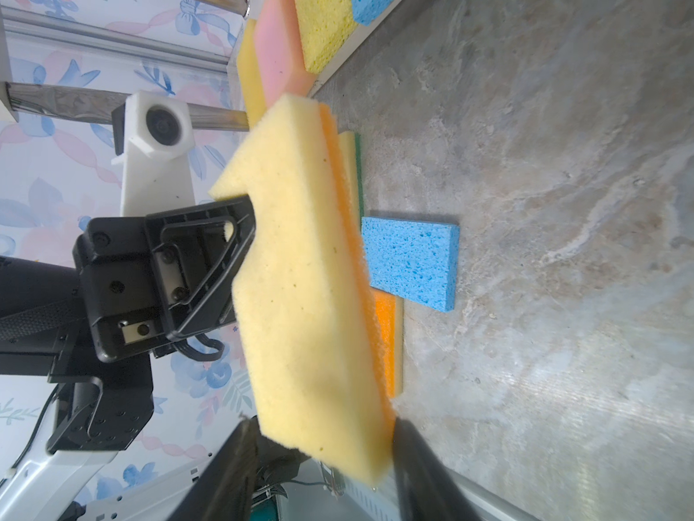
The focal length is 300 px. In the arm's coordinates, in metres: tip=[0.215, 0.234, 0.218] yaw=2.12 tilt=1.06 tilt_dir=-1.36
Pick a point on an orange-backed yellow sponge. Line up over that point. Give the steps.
Orange-backed yellow sponge: at (303, 298)
Where the gripper would land: (583, 318)
Gap right in the image ≈ -0.021 m
Gap up in the image ≈ 0.037 m
Image right, in the arm's axes = (cos(yaw), sin(yaw)) = (cos(2.12), sin(2.12)) = (-0.522, 0.853)
Image up, in the arm's axes = (-sin(yaw), cos(yaw)) = (-0.853, -0.522)
Move = gap right * image right + gap up * image up = -0.021 * (-0.522, 0.853) + 0.037 * (-0.853, -0.522) = (-0.021, -0.037) m
Target = tip + move = (0.215, 0.234) + (-0.021, -0.037) = (0.194, 0.197) m
Distance to move = sqrt((-0.021)^2 + (-0.037)^2) = 0.043 m
Lined up before moving (within 0.02 m)? 0.043 >= 0.02, so no
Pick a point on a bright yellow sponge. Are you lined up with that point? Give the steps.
Bright yellow sponge: at (326, 23)
Where the gripper would land: (583, 318)
Gap right in the image ≈ -0.174 m
Gap up in the image ≈ 0.217 m
Image right, in the arm's axes = (cos(yaw), sin(yaw)) = (cos(2.12), sin(2.12)) = (-0.522, 0.853)
Image up, in the arm's axes = (-sin(yaw), cos(yaw)) = (-0.853, -0.522)
Move = gap right * image right + gap up * image up = -0.174 * (-0.522, 0.853) + 0.217 * (-0.853, -0.522) = (-0.094, -0.262) m
Target = tip + move = (0.215, 0.234) + (-0.094, -0.262) = (0.121, -0.028) m
Distance to move = sqrt((-0.094)^2 + (-0.262)^2) = 0.278 m
Lined up (within 0.02 m)? 0.278 >= 0.02, so no
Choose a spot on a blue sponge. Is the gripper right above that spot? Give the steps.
Blue sponge: at (412, 250)
Where the gripper would land: (583, 318)
Gap right in the image ≈ -0.133 m
Gap up in the image ≈ 0.030 m
Image right, in the arm's axes = (cos(yaw), sin(yaw)) = (cos(2.12), sin(2.12)) = (-0.522, 0.853)
Image up, in the arm's axes = (-sin(yaw), cos(yaw)) = (-0.853, -0.522)
Move = gap right * image right + gap up * image up = -0.133 * (-0.522, 0.853) + 0.030 * (-0.853, -0.522) = (0.044, -0.129) m
Target = tip + move = (0.215, 0.234) + (0.044, -0.129) = (0.259, 0.105) m
Distance to move = sqrt(0.044^2 + (-0.129)^2) = 0.136 m
Lined up (within 0.02 m)? 0.136 >= 0.02, so no
